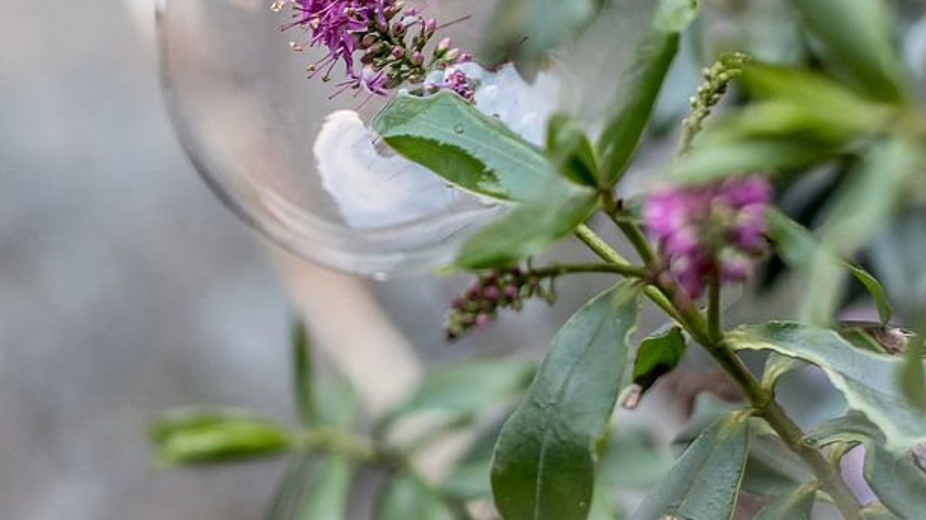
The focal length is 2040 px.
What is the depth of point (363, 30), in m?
0.402
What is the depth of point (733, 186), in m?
0.359
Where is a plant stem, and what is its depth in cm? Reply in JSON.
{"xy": [736, 374], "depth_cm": 40.4}
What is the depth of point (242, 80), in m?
0.490
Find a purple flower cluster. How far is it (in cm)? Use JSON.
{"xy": [362, 12], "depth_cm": 40.2}
